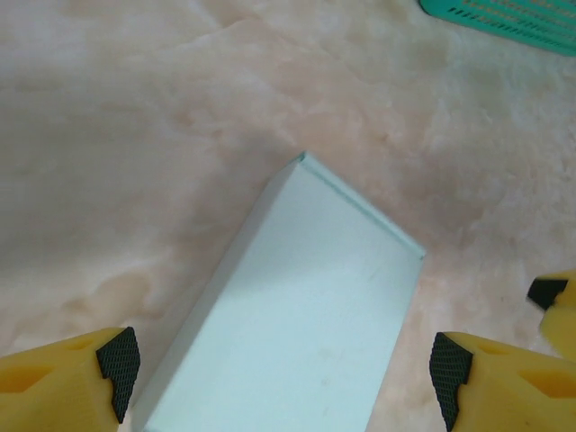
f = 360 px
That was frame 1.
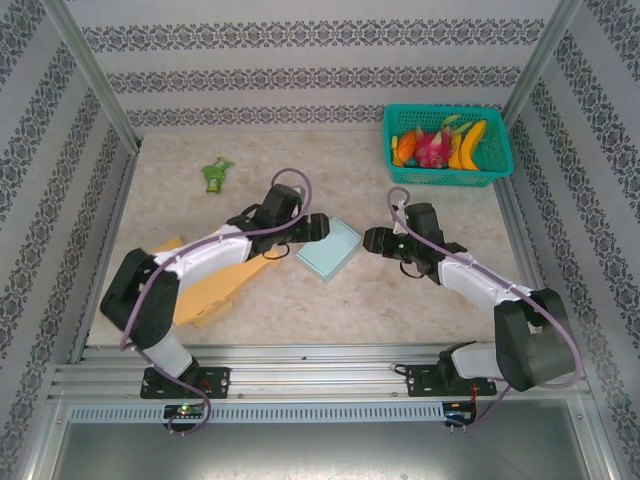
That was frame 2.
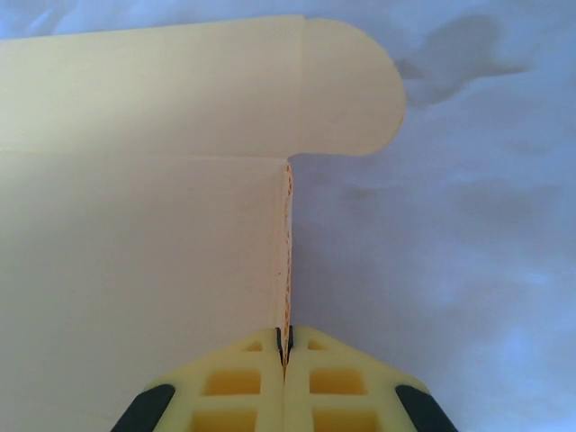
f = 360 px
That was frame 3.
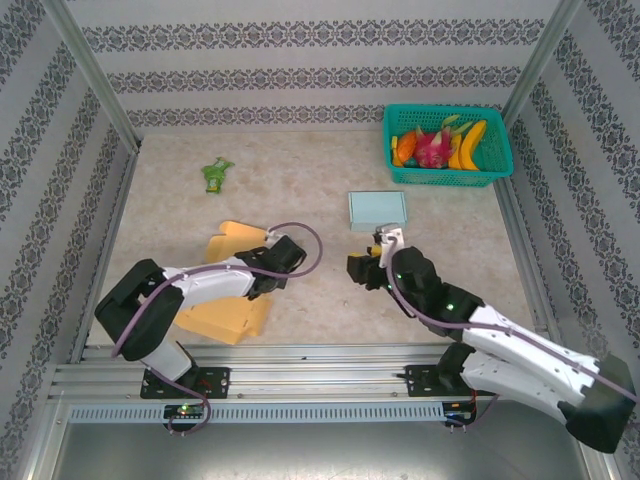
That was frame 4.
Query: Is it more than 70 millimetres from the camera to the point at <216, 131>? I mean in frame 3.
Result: Yes.
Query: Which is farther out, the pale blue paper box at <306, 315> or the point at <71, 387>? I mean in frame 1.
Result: The pale blue paper box at <306, 315>.
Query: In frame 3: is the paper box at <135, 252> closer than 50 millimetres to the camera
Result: No.
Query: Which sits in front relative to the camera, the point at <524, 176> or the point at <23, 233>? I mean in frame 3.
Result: The point at <524, 176>.
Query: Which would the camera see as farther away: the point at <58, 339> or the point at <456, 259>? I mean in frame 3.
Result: The point at <58, 339>.
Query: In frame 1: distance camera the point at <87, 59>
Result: 190 millimetres.
